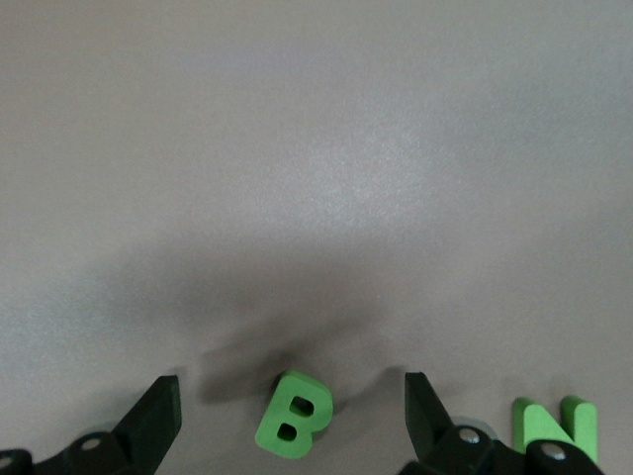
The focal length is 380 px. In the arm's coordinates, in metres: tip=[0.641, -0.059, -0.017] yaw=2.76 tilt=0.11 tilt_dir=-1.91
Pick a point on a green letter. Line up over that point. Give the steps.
Green letter: at (300, 411)
Going straight down, the gripper lands at: (293, 378)
Error right in the picture: about 0.003 m
Error up in the picture: about -0.010 m
Picture right, in the arm's axes = (cos(yaw), sin(yaw)) = (cos(2.76), sin(2.76)) = (-0.928, 0.372)
Picture up, in the arm's axes = (-sin(yaw), cos(yaw)) = (-0.372, -0.928)
Move = error right * picture right + error up * picture up = 0.003 * (-0.928, 0.372) + (-0.010) * (-0.372, -0.928) = (0.001, 0.010) m
Goal = tip + move = (0.641, -0.059) + (0.001, 0.010) = (0.642, -0.049) m
Distance to move = sqrt(0.001^2 + 0.010^2) = 0.010 m
Lined up already (within 0.02 m)? 0.010 < 0.02, so yes
